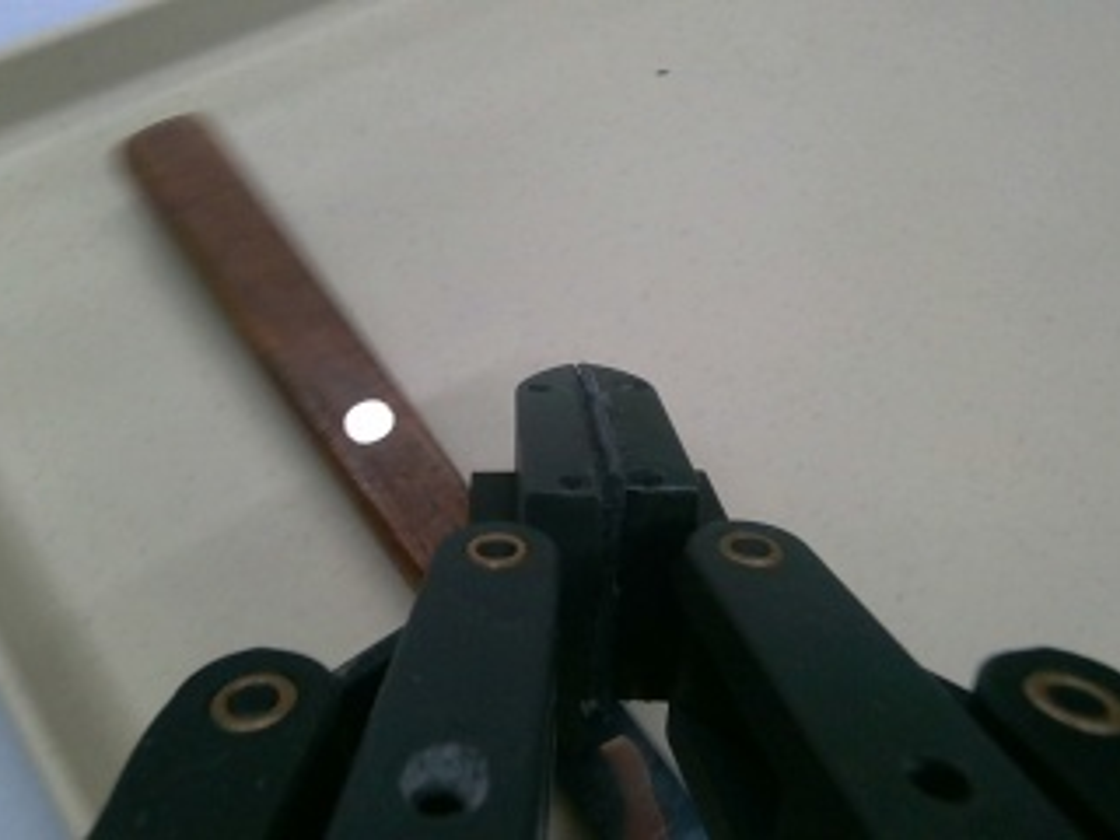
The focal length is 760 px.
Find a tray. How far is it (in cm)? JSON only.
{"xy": [869, 218], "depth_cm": 14.4}
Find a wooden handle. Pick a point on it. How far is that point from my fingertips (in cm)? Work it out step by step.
Where the fingertips would meet: pixel (568, 433), depth ≈ 11.2 cm
Wooden handle: pixel (400, 477), depth ≈ 10.6 cm
Forward = object depth - fingertip depth = 10.6 - 11.2 = -0.6 cm
Right of the fingertips ≈ -2.4 cm
Down from the fingertips ≈ 0.6 cm
Distance = √(forward² + right² + down²) = √((-0.6)² + (-2.4)² + 0.6²) = 2.5 cm
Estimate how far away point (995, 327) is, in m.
0.14
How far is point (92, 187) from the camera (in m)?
0.13
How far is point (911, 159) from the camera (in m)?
0.15
